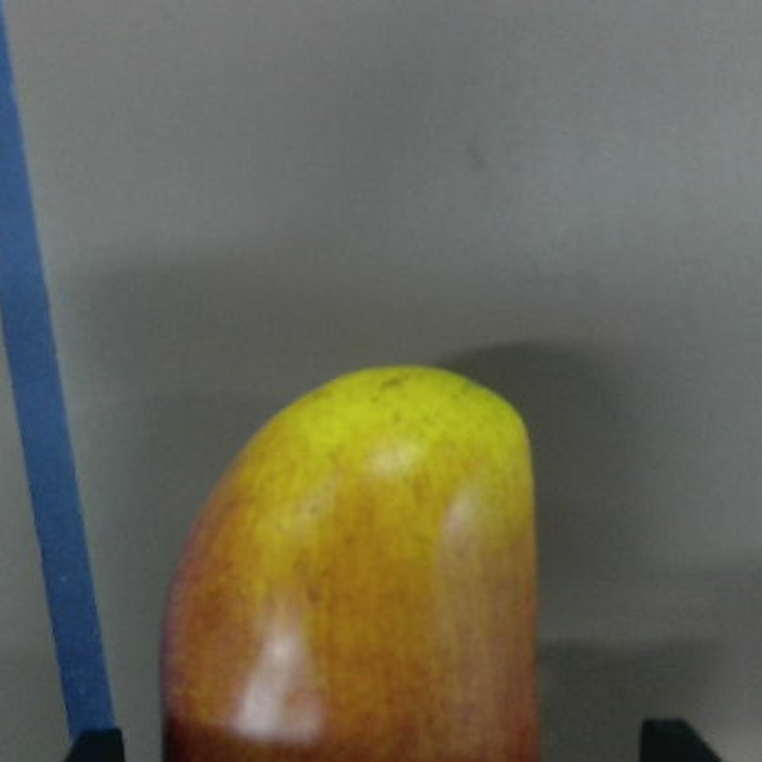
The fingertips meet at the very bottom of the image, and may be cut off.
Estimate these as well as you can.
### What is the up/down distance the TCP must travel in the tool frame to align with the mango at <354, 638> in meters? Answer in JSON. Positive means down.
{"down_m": -0.035}

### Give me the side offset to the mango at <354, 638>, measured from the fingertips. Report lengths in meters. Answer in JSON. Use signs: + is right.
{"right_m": -0.006}

